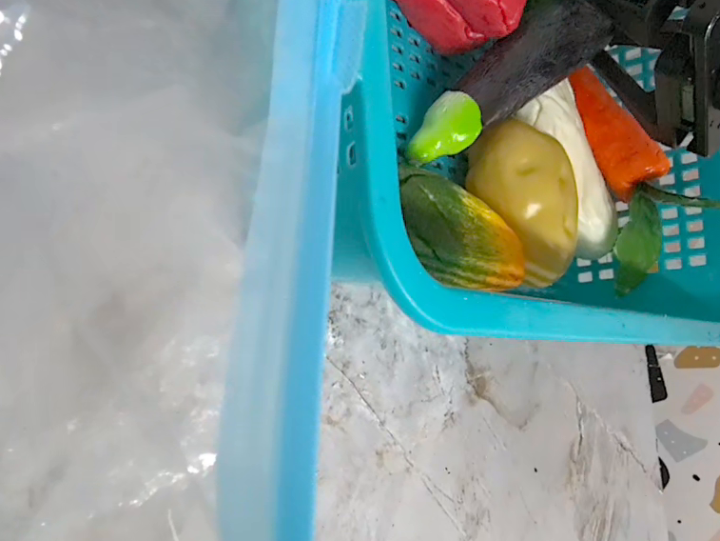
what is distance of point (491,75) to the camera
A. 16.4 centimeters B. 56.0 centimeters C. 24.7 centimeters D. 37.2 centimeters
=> D. 37.2 centimeters
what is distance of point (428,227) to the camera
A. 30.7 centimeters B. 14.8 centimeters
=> A. 30.7 centimeters
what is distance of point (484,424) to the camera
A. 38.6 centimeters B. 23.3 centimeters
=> A. 38.6 centimeters
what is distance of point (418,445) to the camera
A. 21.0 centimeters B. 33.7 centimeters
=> B. 33.7 centimeters
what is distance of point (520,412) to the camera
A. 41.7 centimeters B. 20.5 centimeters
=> A. 41.7 centimeters
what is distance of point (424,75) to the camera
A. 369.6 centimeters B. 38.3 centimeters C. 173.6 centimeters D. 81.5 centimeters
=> B. 38.3 centimeters
